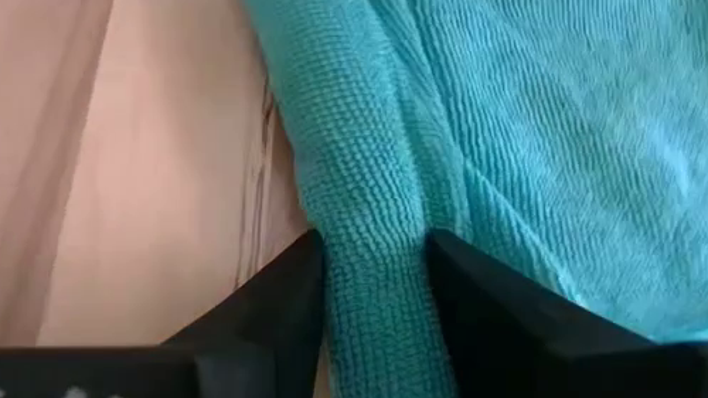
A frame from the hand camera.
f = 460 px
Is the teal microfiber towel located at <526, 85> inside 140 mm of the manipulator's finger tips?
yes

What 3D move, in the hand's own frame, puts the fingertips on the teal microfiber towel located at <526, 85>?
45 mm right; 32 mm up; 38 mm forward

